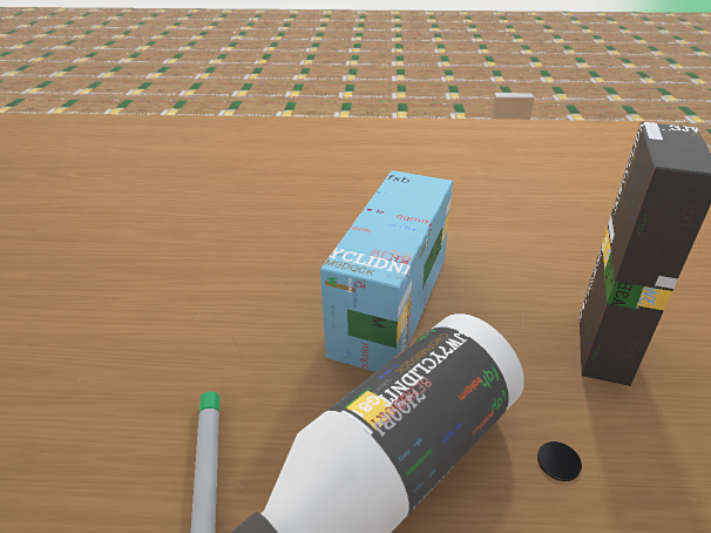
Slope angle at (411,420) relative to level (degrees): 25
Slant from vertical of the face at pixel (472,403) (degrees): 39
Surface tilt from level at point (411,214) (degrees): 0
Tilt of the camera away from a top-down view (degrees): 52
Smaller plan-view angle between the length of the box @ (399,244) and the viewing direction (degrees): 22
